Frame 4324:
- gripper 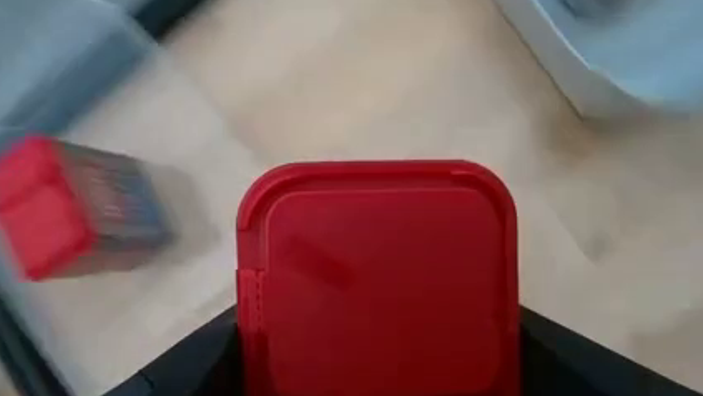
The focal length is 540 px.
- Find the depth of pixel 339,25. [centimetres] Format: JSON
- {"answer_cm": 32.0}
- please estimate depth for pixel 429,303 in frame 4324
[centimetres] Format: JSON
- {"answer_cm": 8.6}
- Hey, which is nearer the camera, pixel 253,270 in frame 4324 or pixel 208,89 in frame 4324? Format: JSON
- {"answer": "pixel 253,270 in frame 4324"}
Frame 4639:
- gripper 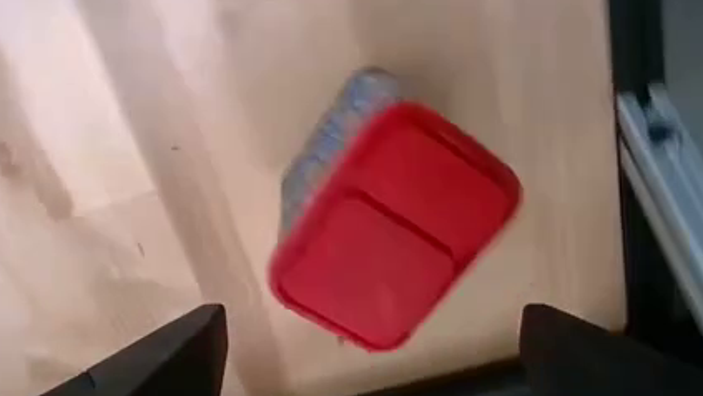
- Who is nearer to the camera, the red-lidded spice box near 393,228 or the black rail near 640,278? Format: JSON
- {"answer": "red-lidded spice box"}
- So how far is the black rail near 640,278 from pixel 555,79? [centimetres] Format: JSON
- {"answer_cm": 10.1}
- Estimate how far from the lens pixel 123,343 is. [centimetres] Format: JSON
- {"answer_cm": 24.0}
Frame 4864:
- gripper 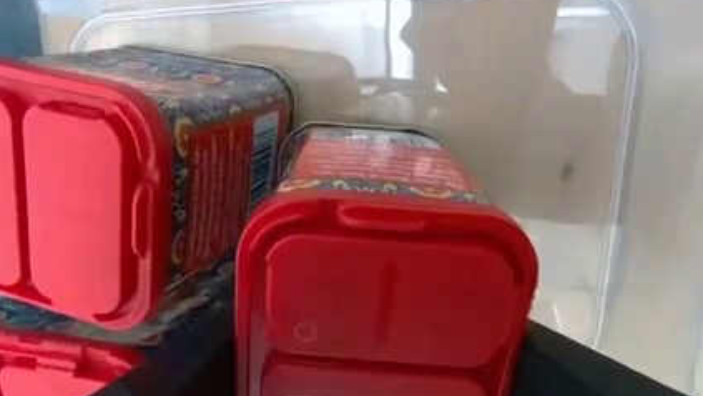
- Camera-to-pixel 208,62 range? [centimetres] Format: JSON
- {"answer_cm": 15.3}
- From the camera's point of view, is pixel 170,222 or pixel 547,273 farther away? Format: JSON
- {"answer": "pixel 547,273"}
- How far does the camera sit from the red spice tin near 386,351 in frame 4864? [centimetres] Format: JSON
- {"answer_cm": 8.3}
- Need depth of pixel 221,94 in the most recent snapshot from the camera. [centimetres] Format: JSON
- {"answer_cm": 12.0}
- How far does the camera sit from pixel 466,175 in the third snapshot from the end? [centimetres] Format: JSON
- {"answer_cm": 9.0}
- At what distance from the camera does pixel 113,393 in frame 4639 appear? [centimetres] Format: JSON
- {"answer_cm": 6.5}
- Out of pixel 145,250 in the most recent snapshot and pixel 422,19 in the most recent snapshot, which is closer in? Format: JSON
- {"answer": "pixel 145,250 in the most recent snapshot"}
